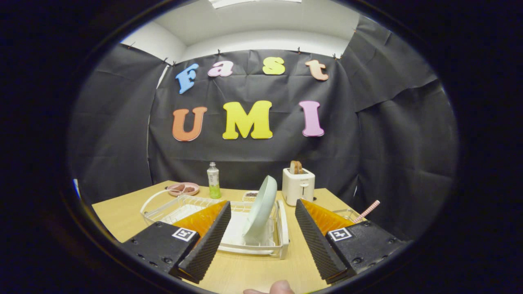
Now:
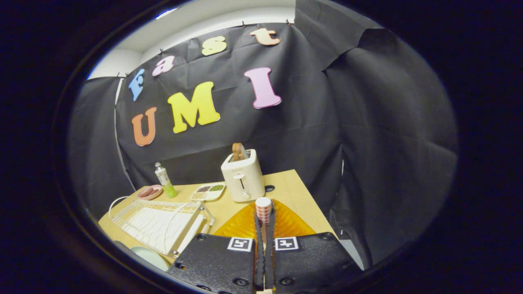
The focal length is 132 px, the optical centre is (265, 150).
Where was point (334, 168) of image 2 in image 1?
[348, 193]
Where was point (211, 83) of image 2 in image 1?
[269, 103]
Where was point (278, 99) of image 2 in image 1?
[322, 131]
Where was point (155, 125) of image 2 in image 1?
[202, 125]
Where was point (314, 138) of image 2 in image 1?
[340, 166]
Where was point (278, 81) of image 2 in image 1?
[323, 116]
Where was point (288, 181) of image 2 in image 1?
[324, 196]
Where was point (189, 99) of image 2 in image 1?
[247, 112]
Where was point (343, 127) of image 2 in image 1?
[363, 160]
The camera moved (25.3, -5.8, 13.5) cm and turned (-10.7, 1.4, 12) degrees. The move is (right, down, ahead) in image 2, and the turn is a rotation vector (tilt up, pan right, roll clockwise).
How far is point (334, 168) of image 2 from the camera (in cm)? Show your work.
Same point in image 1: (348, 193)
Lens distortion: too large to triangulate
Depth ≈ 79.4 cm
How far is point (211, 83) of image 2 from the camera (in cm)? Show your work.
Same point in image 1: (269, 103)
Lens distortion: too large to triangulate
Depth ≈ 67.8 cm
